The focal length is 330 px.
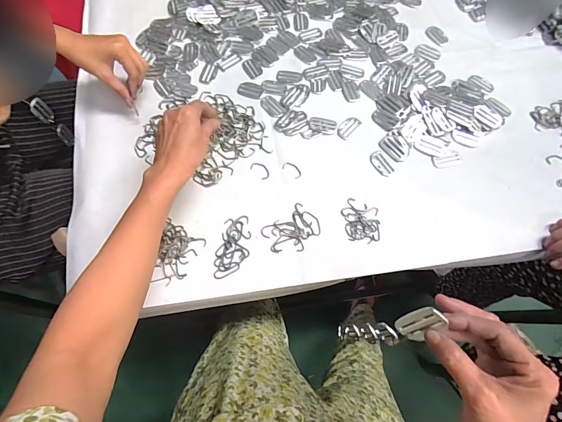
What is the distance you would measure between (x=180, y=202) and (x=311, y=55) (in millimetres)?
363

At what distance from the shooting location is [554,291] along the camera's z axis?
0.643 metres

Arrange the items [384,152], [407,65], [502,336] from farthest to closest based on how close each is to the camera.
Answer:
[407,65] → [384,152] → [502,336]

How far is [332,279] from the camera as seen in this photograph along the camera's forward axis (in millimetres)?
463

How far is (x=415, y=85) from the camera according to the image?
577 mm

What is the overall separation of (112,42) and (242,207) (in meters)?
0.307

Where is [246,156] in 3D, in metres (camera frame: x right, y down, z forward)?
(-0.057, -0.090, 0.536)

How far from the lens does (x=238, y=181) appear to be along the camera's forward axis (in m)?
0.520

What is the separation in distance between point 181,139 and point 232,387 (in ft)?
1.128

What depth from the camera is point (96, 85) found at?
0.574 m

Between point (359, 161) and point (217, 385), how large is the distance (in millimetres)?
408

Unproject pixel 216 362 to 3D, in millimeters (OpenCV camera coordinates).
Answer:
(-107, 251, 543)

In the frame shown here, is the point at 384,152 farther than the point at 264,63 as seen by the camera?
No

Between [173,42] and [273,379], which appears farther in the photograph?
[173,42]

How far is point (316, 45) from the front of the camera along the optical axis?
24.46 inches

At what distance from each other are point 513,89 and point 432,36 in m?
0.178

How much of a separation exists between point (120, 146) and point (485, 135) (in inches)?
23.72

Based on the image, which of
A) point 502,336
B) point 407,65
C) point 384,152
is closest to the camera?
point 502,336

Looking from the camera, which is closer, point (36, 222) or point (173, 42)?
point (36, 222)

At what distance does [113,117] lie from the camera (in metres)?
0.552

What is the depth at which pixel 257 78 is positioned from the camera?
592mm

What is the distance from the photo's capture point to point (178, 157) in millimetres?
390

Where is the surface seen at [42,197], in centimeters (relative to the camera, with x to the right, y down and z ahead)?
(-40.4, -2.3, 55.7)
